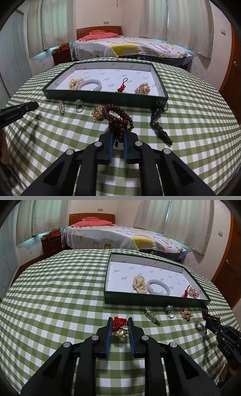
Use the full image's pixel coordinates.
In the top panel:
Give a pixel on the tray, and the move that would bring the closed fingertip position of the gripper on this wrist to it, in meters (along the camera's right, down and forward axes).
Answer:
[105, 99], offset (-0.025, -0.045, 0.059)

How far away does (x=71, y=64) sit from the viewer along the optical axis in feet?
1.47

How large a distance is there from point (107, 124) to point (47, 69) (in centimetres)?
272.3

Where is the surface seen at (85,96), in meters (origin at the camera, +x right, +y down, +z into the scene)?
(-0.070, -0.016, 0.191)

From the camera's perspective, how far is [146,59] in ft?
2.25

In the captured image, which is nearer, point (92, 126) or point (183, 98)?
point (92, 126)

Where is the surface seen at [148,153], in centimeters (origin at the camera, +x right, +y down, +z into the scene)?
(2.3, 3.9, 6.1)

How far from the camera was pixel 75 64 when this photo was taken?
357 mm

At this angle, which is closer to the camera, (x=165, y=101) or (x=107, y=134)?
(x=107, y=134)

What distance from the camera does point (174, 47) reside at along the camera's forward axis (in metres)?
1.02

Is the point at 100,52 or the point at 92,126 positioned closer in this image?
the point at 92,126

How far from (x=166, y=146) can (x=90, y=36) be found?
7.482 ft

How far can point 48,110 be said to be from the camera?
0.621 ft

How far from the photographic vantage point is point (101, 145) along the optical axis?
2.84 inches

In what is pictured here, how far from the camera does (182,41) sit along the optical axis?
969 mm

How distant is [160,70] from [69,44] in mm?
2416

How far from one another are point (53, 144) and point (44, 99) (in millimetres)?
176

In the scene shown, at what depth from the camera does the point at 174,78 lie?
30.5cm

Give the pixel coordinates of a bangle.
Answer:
(90, 85)
